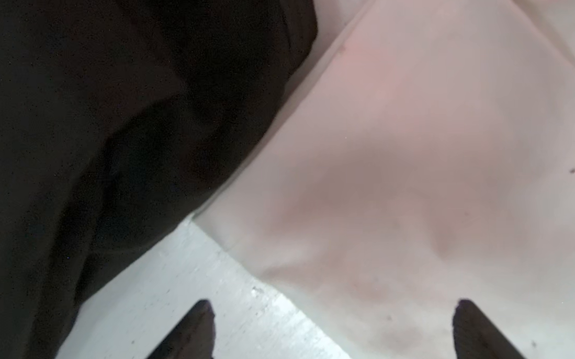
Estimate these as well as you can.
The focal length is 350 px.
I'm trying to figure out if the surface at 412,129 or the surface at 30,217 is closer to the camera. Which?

the surface at 30,217

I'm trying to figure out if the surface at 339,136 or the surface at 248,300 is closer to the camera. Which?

the surface at 339,136

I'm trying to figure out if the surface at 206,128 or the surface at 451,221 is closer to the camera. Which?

the surface at 206,128

